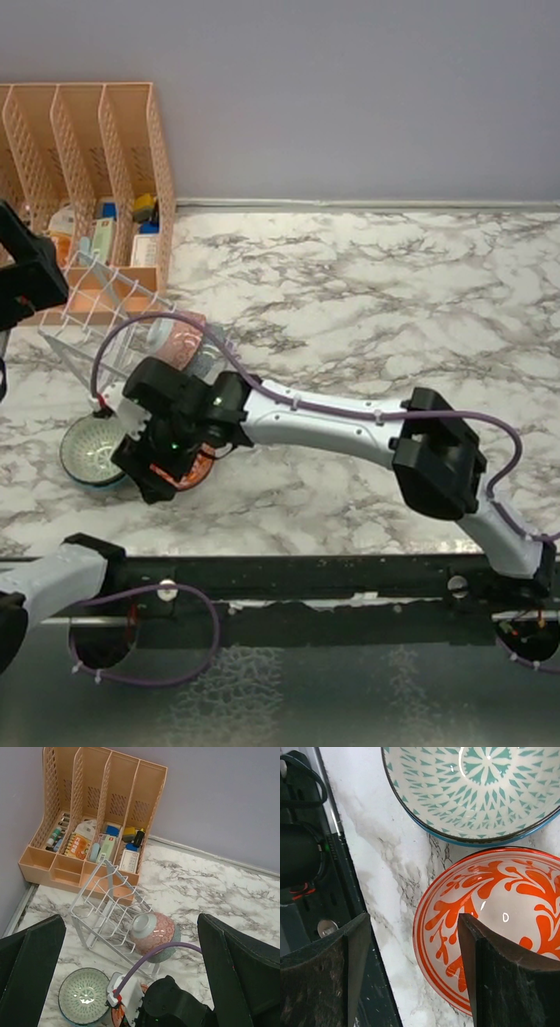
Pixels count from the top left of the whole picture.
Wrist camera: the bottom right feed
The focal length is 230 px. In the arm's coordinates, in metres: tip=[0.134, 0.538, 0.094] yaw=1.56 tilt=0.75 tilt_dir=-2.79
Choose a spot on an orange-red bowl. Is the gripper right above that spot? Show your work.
Orange-red bowl: at (528, 904)
Going straight down, the gripper lands at: (414, 916)
Error right in the picture: about 0.074 m
Error up in the picture: about 0.003 m
Picture right, in the arm's axes = (cos(yaw), sin(yaw)) = (cos(1.56), sin(1.56)) = (0.011, 1.000)
Picture up, in the arm's axes = (-sin(yaw), cos(yaw)) = (-1.000, 0.011)
Move = error right * picture right + error up * picture up = 0.074 * (0.011, 1.000) + 0.003 * (-1.000, 0.011) = (-0.002, 0.074) m
Goal = tip + move = (0.134, 0.538) + (-0.002, 0.074) = (0.132, 0.612) m
Distance to move = sqrt((-0.002)^2 + 0.074^2) = 0.074 m
Lined up (within 0.02 m)? 0.074 >= 0.02, so no
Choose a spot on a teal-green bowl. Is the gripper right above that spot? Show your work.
Teal-green bowl: at (488, 788)
Going straight down, the gripper lands at: (414, 916)
Error right in the picture: about 0.041 m
Error up in the picture: about 0.086 m
Picture right, in the arm's axes = (cos(yaw), sin(yaw)) = (cos(1.56), sin(1.56)) = (0.011, 1.000)
Picture up, in the arm's axes = (-sin(yaw), cos(yaw)) = (-1.000, 0.011)
Move = error right * picture right + error up * picture up = 0.041 * (0.011, 1.000) + 0.086 * (-1.000, 0.011) = (-0.086, 0.042) m
Goal = tip + move = (0.134, 0.538) + (-0.086, 0.042) = (0.048, 0.580) m
Distance to move = sqrt((-0.086)^2 + 0.042^2) = 0.096 m
Lined up (within 0.02 m)? 0.096 >= 0.02, so no
